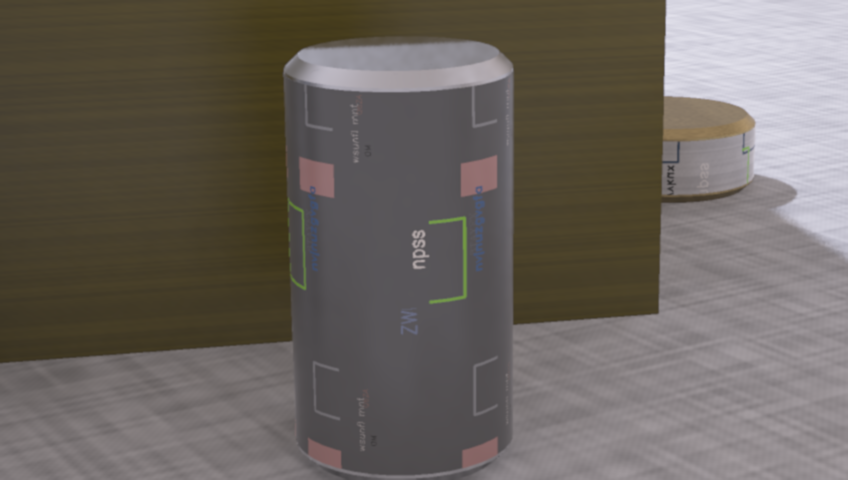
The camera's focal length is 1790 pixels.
[request] Which of the surface at x=201, y=208 and the can located at x=401, y=255 is at the greater distance from the camera?
A. the can located at x=401, y=255
B. the surface at x=201, y=208
[reply] B.
[request] Which object, the surface at x=290, y=120 or the surface at x=616, y=206, has more distance to the camera?
A. the surface at x=616, y=206
B. the surface at x=290, y=120
[reply] A.
[request] What's the distance to the surface at x=763, y=138 from the camera position?
A. 488 millimetres
B. 957 millimetres
C. 249 millimetres
[reply] B.
[request] Tell me the distance from the viewpoint to the surface at x=605, y=154.
A. 650 millimetres
B. 445 millimetres
C. 1388 millimetres
D. 950 millimetres
[reply] A.
[request] Along the viewing direction, how far away is the surface at x=280, y=218?
A. 288 millimetres
B. 633 millimetres
[reply] B.
[request] Estimate the distance from the camera to the surface at x=319, y=8.
A. 616 millimetres
B. 358 millimetres
C. 1057 millimetres
D. 1816 millimetres
[reply] A.
